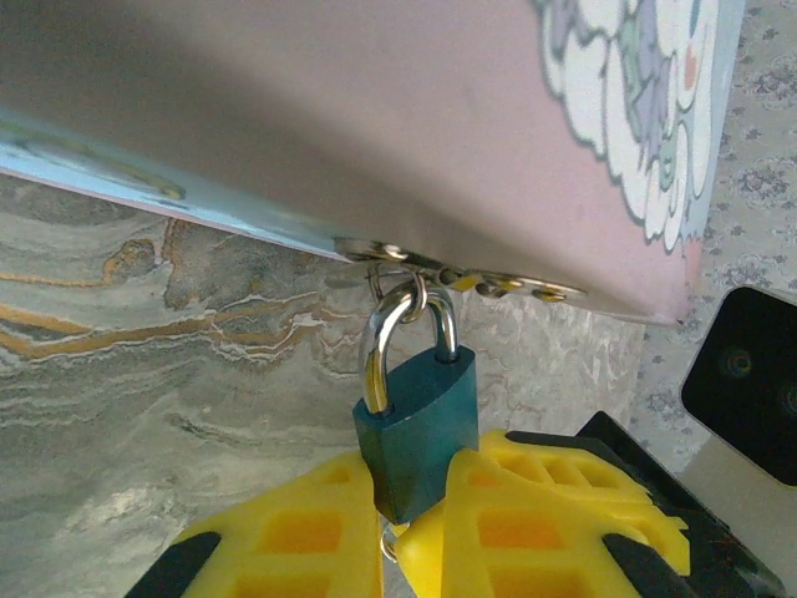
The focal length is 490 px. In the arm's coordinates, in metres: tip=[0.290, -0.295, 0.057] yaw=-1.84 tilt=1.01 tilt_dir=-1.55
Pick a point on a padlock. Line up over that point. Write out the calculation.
Padlock: at (416, 411)
Spot straight below the gripper: (411, 483)
Error right in the picture ≈ -0.006 m
Error up in the picture ≈ 0.019 m
Picture right, in the arm's axes = (cos(yaw), sin(yaw)) = (cos(-1.84), sin(-1.84)) = (-0.266, -0.964)
Picture up, in the arm's axes = (-sin(yaw), cos(yaw)) = (0.964, -0.266)
Move = error right × picture right + error up × picture up = -0.006 × (-0.266, -0.964) + 0.019 × (0.964, -0.266) = (0.020, 0.001) m
Goal = tip + move = (0.290, -0.295) + (0.020, 0.001) = (0.310, -0.294) m
Distance to move = √(0.020² + 0.001²) = 0.02002 m
Lined up already (within 0.02 m)? 0.02002 ≥ 0.02, so no
